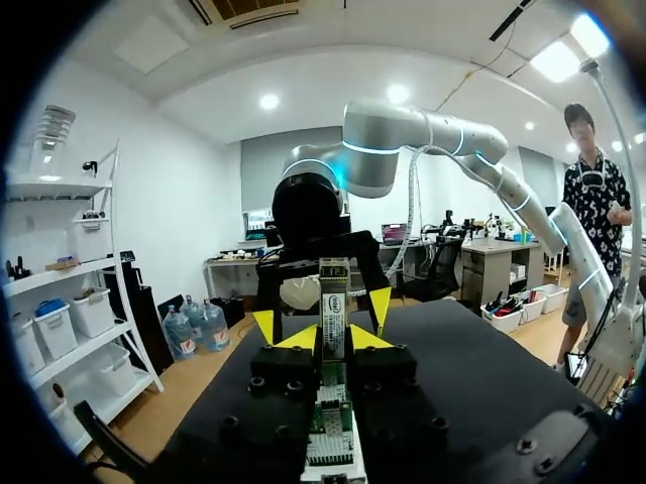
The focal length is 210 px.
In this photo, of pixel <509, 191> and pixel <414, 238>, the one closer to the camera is pixel <509, 191>.
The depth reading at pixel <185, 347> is 1.37 metres.
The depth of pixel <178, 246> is 1.92 metres.
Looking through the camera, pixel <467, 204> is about 2.82 metres away.
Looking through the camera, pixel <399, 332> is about 0.51 metres away.
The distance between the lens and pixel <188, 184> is 2.09 metres.
